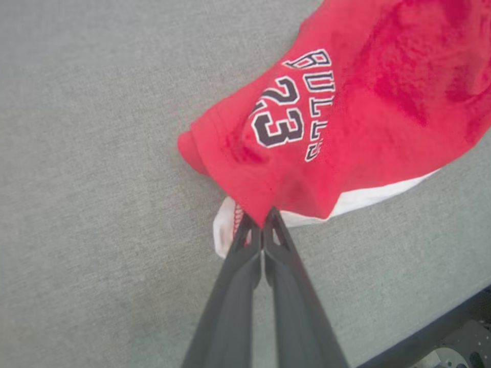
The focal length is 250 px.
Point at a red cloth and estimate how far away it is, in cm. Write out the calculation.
Location: (426, 56)
Edge pixels: (308, 18), (444, 165)
Size in the image = sqrt((444 - 308)^2 + (165 - 18)^2) = 200 px
Physical size: about 14.5 cm
Distance from the camera = focal length * physical size / size in the image = 250 * 14.5 / 200 = 18.1 cm
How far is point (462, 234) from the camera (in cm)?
20.0
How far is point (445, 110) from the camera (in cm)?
18.8
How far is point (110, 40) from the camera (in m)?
0.18
